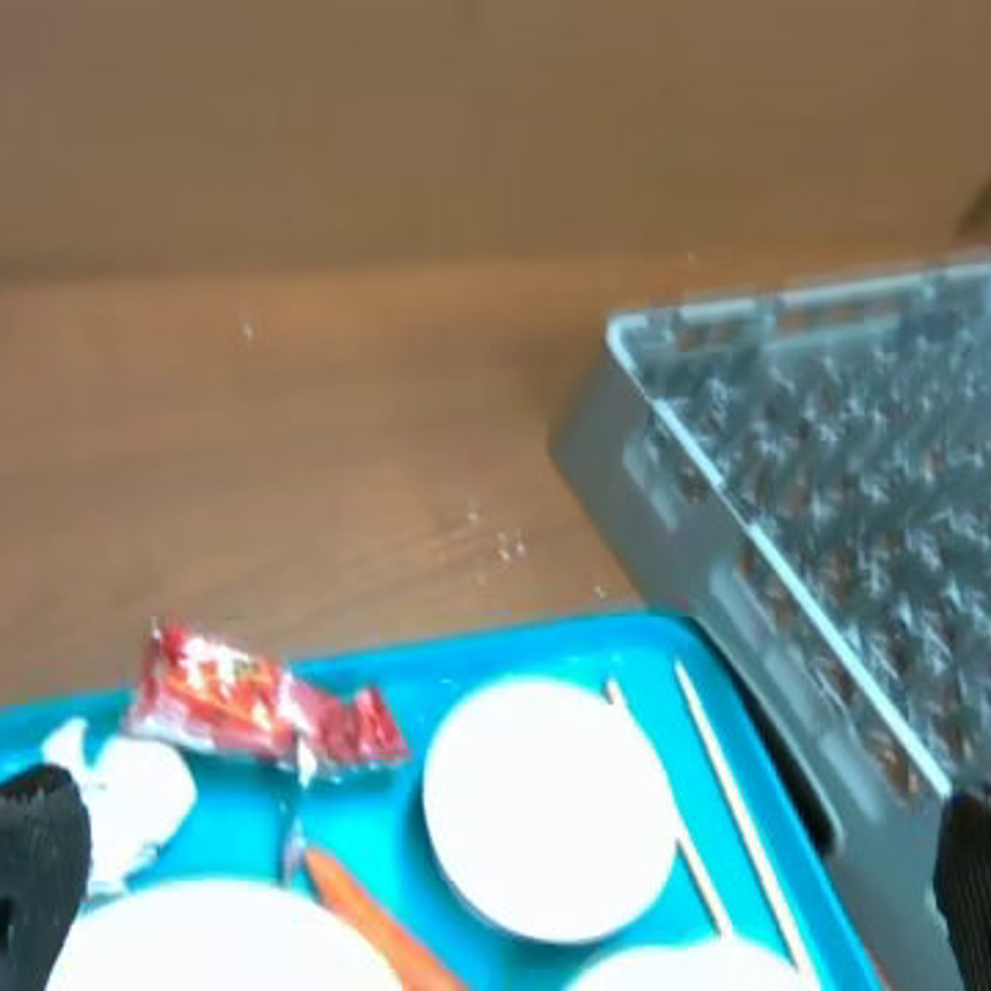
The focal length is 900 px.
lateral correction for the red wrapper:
left: 0.137 m
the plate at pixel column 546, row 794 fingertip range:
0.348 m
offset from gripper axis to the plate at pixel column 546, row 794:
right: 0.015 m and down: 0.242 m
